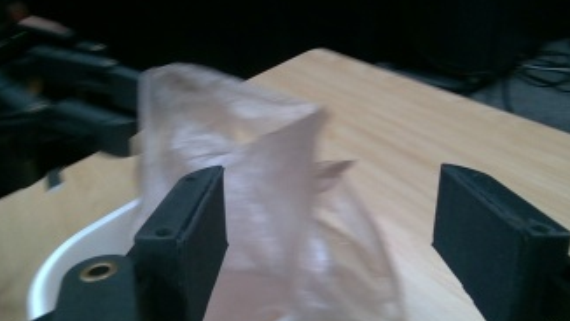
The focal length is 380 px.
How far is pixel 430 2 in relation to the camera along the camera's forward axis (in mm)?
1463

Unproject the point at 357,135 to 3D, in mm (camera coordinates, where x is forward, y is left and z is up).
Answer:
(501, -96, 33)

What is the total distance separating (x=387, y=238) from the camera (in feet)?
1.197

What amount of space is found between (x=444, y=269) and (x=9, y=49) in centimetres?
35.7

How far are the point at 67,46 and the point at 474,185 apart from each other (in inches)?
10.06

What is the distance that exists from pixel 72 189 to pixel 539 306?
562 millimetres

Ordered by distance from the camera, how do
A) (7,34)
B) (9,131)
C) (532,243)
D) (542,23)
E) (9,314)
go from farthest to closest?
(542,23), (9,314), (7,34), (9,131), (532,243)

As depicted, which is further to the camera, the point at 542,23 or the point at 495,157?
the point at 542,23

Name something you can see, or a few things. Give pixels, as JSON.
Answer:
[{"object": "bag", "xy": [214, 117]}]

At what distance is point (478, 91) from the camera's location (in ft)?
5.449

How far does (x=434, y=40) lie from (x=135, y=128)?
1593mm

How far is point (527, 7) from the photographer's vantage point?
151.7 cm

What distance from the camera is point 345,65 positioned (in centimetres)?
66.1

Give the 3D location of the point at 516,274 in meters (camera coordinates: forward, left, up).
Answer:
(0.067, -0.042, -0.021)

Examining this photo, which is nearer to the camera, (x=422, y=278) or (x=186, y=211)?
(x=186, y=211)

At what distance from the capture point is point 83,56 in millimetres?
238

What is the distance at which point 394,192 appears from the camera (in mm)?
408

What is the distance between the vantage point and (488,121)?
475mm
